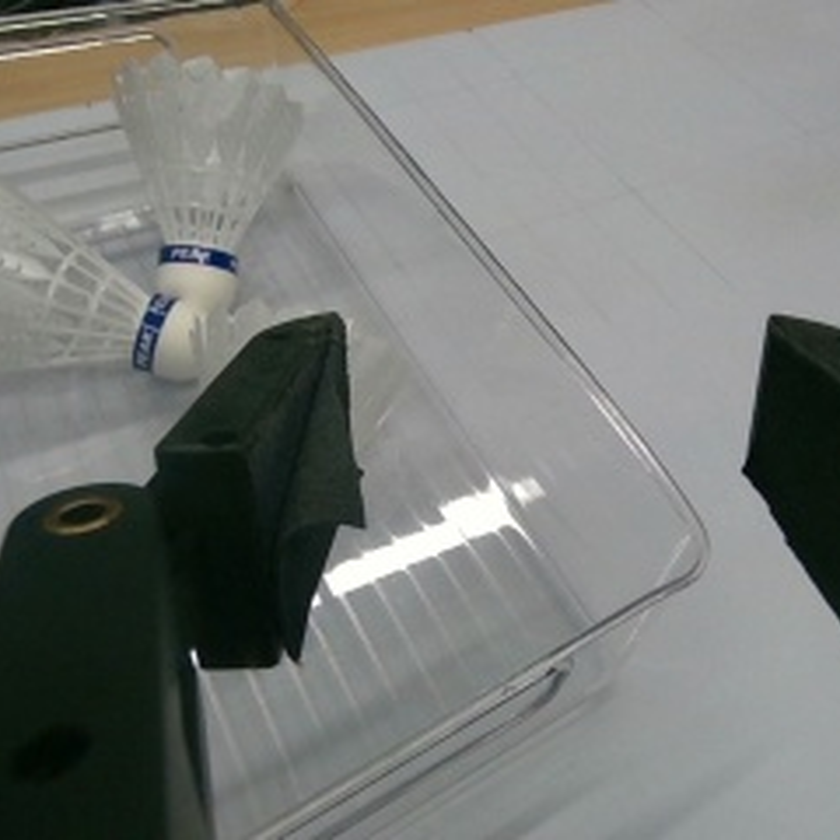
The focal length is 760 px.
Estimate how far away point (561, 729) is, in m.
0.204
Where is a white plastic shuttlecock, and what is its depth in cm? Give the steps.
Position in the image: (211, 120)
Opposite edges: (147, 191), (283, 159)
Size in pixels = √((283 − 147)² + (191 − 159)²) = 140 px
True size ≈ 4.7 cm
Depth = focal length × true size ÷ size in pixels = 760 × 4.7 ÷ 140 = 25.5 cm
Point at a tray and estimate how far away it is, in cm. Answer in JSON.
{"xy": [533, 537], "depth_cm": 23.7}
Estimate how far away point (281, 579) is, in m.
0.082
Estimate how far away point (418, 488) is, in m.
0.242
